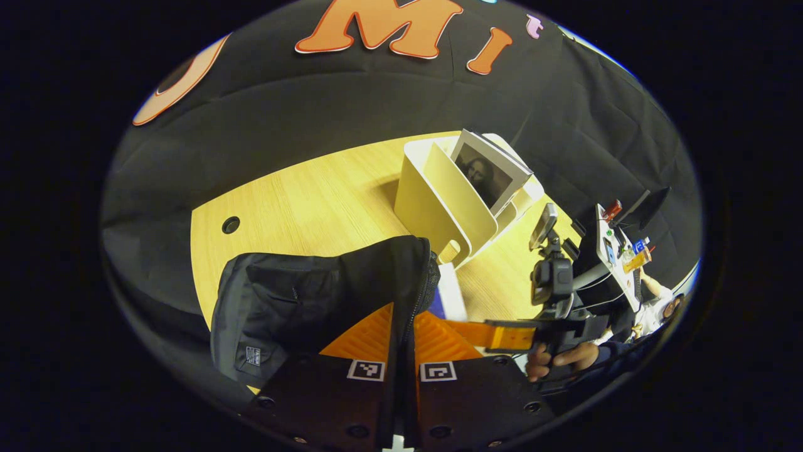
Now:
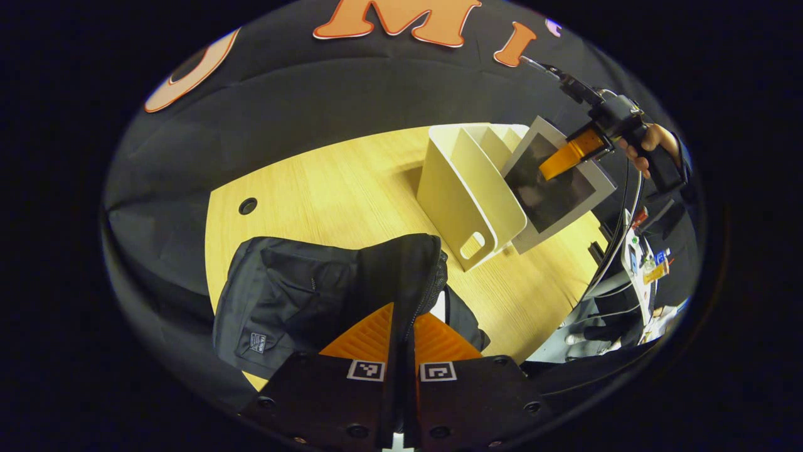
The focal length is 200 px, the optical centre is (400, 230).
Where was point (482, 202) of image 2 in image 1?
[455, 211]
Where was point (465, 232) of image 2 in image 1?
[441, 240]
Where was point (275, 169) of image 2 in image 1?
[255, 186]
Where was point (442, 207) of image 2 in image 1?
[418, 218]
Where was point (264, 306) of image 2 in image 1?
[254, 320]
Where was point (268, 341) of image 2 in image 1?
[262, 354]
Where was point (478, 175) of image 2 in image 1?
[451, 186]
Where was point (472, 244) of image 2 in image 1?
[449, 251]
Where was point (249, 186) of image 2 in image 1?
[230, 204]
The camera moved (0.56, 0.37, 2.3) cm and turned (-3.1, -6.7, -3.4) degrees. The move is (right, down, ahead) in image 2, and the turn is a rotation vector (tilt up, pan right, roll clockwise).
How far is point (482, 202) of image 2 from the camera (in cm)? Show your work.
Match in image 1: (455, 211)
Lens distortion: small
Without the rotation = (455, 211) rotated by (3.1, 6.7, 3.4) degrees = (483, 203)
Parallax in x = 483 - 482 = 1 px, too small to triangulate
Depth by eye: about 37.7 cm
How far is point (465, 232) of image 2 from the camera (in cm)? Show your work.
Match in image 1: (441, 240)
Lens distortion: small
Without the rotation = (441, 240) rotated by (3.1, 6.7, 3.4) degrees = (466, 233)
Parallax in x = 466 - 465 = 1 px, too small to triangulate
Depth by eye: about 33.4 cm
